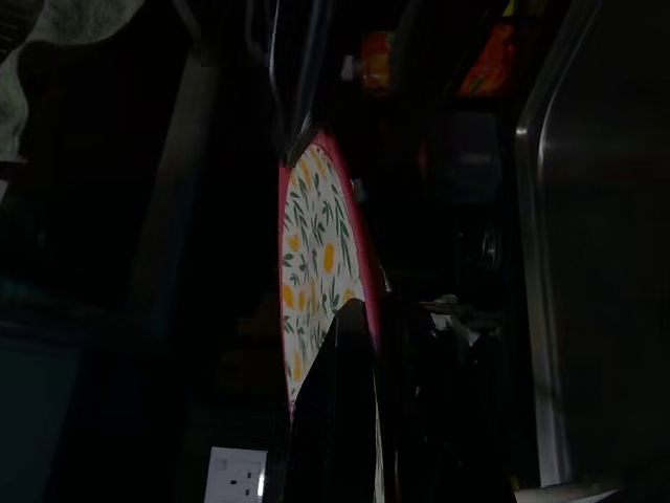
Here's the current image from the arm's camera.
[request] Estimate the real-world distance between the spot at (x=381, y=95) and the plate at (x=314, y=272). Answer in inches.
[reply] About 20.4 inches.
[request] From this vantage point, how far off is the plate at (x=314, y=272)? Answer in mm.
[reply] The camera is 180 millimetres from the plate at (x=314, y=272).
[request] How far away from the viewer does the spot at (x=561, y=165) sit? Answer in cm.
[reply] It's about 55.9 centimetres away.
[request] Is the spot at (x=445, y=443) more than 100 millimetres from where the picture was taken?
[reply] no
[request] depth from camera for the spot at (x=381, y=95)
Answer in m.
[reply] Somewhere near 0.633 metres.
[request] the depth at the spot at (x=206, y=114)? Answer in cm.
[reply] 81.7 centimetres.
